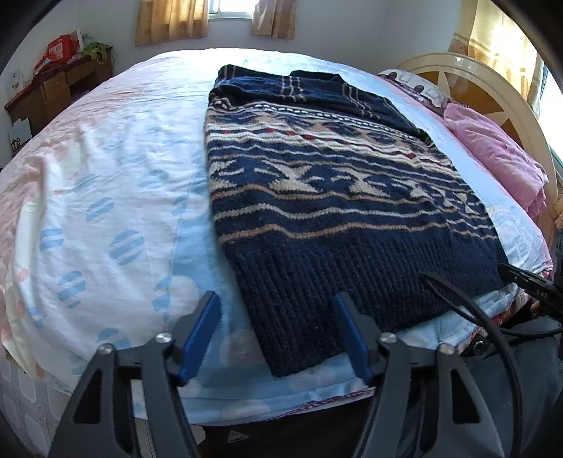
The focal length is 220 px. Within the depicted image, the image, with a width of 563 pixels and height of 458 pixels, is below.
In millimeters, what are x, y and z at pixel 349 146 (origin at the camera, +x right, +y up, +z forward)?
(95, 118, 243)

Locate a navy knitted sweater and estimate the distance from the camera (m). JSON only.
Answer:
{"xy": [317, 197], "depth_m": 0.168}

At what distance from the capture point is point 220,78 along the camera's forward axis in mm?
348

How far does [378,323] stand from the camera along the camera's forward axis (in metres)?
0.118

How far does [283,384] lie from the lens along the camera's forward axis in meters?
0.111

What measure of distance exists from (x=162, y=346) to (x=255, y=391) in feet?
0.233

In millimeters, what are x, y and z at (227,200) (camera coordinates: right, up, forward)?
(-33, 28, 146)

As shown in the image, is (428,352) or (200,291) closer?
(428,352)

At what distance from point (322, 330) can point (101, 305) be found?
0.446ft

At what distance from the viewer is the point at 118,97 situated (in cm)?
31.1

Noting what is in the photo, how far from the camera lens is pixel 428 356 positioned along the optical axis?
62mm

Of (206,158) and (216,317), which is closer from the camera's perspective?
(216,317)

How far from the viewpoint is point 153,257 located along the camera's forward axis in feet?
0.417

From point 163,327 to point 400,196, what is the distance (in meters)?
0.230

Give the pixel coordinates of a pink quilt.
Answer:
[500, 155]

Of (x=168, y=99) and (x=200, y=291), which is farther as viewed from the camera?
(x=168, y=99)

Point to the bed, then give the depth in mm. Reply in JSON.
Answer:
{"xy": [106, 197], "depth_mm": 147}

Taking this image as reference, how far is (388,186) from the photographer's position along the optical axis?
19.8cm

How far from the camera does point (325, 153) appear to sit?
21.8cm

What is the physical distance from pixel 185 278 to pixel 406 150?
35.3 cm
